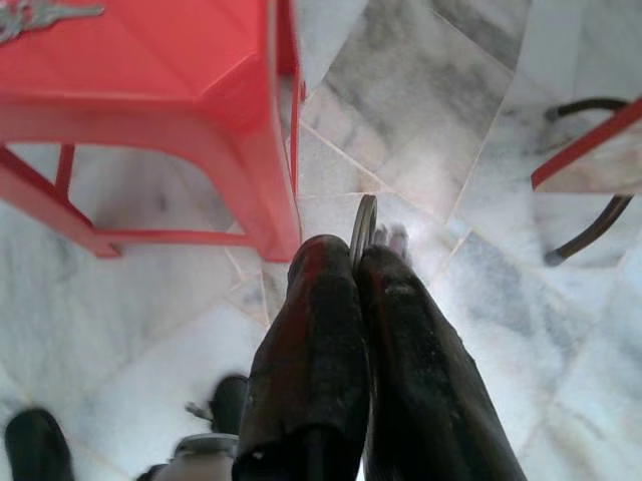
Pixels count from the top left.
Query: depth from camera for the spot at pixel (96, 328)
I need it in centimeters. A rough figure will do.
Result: 63
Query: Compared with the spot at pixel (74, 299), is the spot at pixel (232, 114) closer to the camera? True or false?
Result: true
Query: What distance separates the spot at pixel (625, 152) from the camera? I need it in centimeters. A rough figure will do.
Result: 35
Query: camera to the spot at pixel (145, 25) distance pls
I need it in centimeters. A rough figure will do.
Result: 25
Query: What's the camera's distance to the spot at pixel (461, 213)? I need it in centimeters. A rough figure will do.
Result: 72
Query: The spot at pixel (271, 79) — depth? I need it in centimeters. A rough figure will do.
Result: 27
